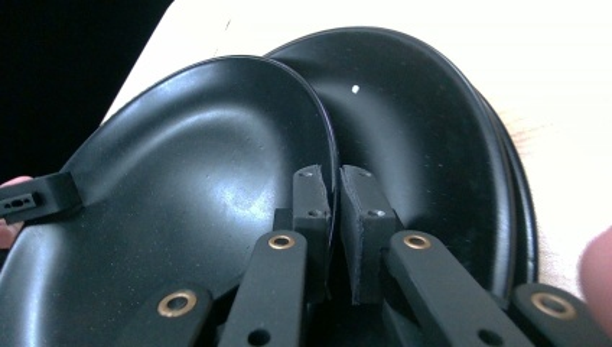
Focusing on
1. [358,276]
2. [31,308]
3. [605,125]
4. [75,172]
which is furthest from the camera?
[75,172]

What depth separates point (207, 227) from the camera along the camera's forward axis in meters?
0.180

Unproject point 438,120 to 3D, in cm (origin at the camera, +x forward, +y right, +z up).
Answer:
(11.8, 5.0, 2.0)

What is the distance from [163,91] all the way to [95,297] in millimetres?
135

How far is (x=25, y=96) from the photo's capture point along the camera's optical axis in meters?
0.892

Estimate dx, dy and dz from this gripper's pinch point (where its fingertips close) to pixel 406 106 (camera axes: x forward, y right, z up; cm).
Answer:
(2.0, 3.4, 3.5)

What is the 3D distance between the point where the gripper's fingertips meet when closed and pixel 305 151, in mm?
39

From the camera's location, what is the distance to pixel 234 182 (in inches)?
7.17

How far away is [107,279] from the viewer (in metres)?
0.191

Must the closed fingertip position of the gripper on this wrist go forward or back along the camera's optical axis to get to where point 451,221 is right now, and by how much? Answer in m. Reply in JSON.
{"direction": "back", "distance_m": 0.021}

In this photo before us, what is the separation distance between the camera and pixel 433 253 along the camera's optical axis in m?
0.065

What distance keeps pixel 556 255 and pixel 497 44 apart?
96 mm

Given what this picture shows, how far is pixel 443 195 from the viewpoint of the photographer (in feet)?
0.336

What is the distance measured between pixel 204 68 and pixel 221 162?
0.205 ft

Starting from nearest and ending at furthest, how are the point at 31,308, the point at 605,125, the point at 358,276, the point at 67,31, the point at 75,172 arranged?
the point at 358,276
the point at 605,125
the point at 31,308
the point at 75,172
the point at 67,31

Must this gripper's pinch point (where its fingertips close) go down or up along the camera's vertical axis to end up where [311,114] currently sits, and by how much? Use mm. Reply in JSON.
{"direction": "up", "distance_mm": 32}

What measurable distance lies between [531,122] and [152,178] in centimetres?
21.4

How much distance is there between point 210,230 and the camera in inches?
6.99

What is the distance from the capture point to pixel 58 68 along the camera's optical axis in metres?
0.894

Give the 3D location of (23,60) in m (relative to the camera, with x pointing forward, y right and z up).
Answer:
(0.853, -0.770, 0.309)

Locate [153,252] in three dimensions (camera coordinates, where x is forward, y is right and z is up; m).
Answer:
(0.189, -0.092, -0.048)

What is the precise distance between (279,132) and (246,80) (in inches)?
1.70

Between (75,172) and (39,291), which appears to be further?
(75,172)

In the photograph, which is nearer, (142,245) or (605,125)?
(605,125)

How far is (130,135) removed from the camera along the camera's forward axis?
219 mm

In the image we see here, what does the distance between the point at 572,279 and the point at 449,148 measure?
0.053m

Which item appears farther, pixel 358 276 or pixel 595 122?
pixel 595 122
